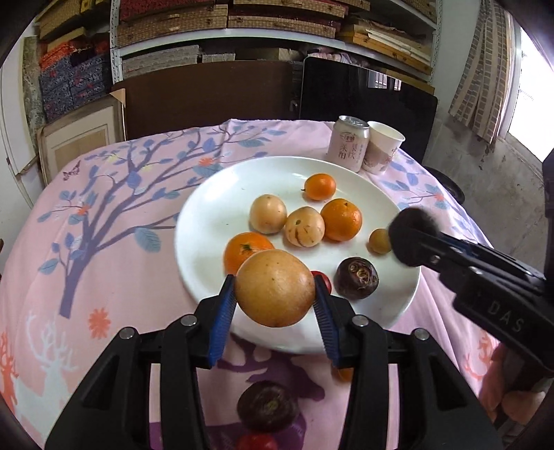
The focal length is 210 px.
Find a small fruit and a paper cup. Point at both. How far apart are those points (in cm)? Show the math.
Small fruit: at (304, 227), depth ≈ 19.7 cm
Paper cup: at (385, 139), depth ≈ 29.6 cm
Difference across the image ≈ 21.4 cm
Depth difference = 29.6 - 19.7 = 9.9 cm
Straight-line distance = √(difference across the image² + depth difference²) = √(21.4² + 9.9²) = 23.6 cm
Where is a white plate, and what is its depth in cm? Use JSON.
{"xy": [214, 214], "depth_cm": 23.4}
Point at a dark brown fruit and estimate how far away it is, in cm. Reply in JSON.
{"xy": [356, 280], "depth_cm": 16.9}
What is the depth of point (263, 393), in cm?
11.2
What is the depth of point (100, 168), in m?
0.31
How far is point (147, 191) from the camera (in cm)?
27.0
